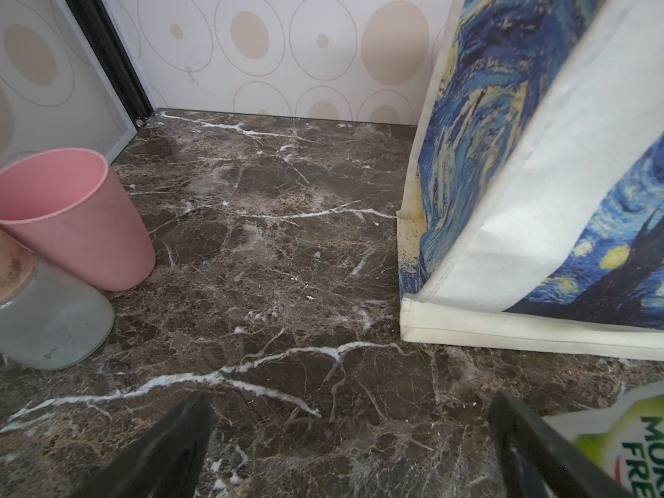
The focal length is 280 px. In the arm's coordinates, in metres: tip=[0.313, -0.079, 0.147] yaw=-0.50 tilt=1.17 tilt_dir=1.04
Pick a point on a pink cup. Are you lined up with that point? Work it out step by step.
Pink cup: at (55, 199)
Spot straight below the gripper: (335, 456)
Error right in the image ~ -0.241 m
Error up in the image ~ 0.155 m
Image right, in the arm's axes = (cos(yaw), sin(yaw)) = (cos(-0.50), sin(-0.50)) = (0.878, -0.479)
Image up, in the arm's axes = (-sin(yaw), cos(yaw)) = (0.479, 0.878)
Move = error right * image right + error up * image up = -0.241 * (0.878, -0.479) + 0.155 * (0.479, 0.878) = (-0.137, 0.252) m
New position = tip + move = (0.313, -0.079) + (-0.137, 0.252) = (0.176, 0.173) m
Distance to move = sqrt((-0.137)**2 + 0.252**2) = 0.287 m
Lined up (within 0.02 m)? 0.287 >= 0.02, so no
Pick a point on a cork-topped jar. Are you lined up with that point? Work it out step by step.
Cork-topped jar: at (38, 315)
Spot straight below the gripper: (335, 456)
Error right in the image ~ -0.209 m
Error up in the image ~ 0.068 m
Image right, in the arm's axes = (cos(yaw), sin(yaw)) = (cos(-0.50), sin(-0.50)) = (0.878, -0.479)
Image up, in the arm's axes = (-sin(yaw), cos(yaw)) = (0.479, 0.878)
Move = error right * image right + error up * image up = -0.209 * (0.878, -0.479) + 0.068 * (0.479, 0.878) = (-0.151, 0.160) m
New position = tip + move = (0.313, -0.079) + (-0.151, 0.160) = (0.162, 0.081) m
Distance to move = sqrt((-0.151)**2 + 0.160**2) = 0.220 m
Lined up (within 0.02 m)? 0.220 >= 0.02, so no
